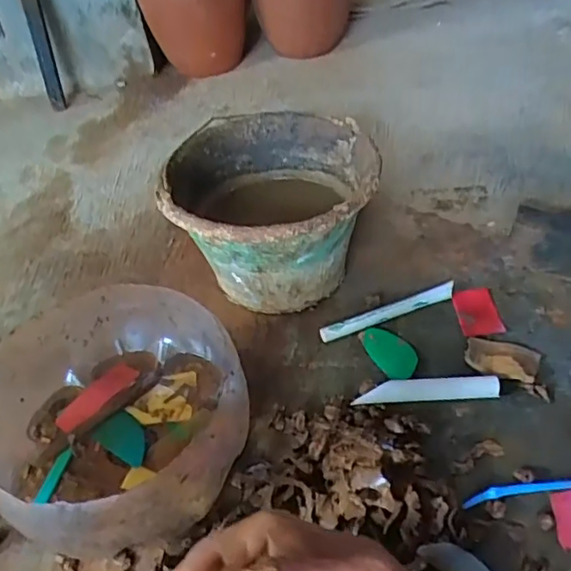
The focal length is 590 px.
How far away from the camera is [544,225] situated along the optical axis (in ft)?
2.275

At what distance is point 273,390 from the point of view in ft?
2.087

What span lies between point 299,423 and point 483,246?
0.350 meters

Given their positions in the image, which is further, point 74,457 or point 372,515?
point 74,457

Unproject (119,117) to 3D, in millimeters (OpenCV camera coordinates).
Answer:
(-348, -351, 1230)

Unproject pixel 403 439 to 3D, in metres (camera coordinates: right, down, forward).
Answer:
(0.111, 0.144, 0.550)

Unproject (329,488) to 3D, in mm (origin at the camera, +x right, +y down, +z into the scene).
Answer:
(39, 181, 525)

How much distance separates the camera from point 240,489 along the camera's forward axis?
1.758 feet

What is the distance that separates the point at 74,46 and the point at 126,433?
101.7 centimetres

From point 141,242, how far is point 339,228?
0.382 meters

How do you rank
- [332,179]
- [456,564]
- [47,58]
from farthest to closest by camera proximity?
[47,58]
[332,179]
[456,564]

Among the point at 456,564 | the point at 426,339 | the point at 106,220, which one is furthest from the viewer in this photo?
the point at 106,220

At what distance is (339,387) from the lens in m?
0.624

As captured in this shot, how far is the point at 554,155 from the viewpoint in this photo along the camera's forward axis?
0.857 meters

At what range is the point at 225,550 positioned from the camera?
0.278 m

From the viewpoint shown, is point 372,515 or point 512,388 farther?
point 512,388

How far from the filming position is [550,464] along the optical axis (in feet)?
1.764

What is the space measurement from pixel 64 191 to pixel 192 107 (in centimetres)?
34.6

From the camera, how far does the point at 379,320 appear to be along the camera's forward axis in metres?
0.681

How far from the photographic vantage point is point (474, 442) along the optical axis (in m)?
0.562

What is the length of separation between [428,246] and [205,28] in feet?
2.489

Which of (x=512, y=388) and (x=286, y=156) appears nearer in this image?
(x=512, y=388)

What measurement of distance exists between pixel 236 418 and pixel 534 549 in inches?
10.61
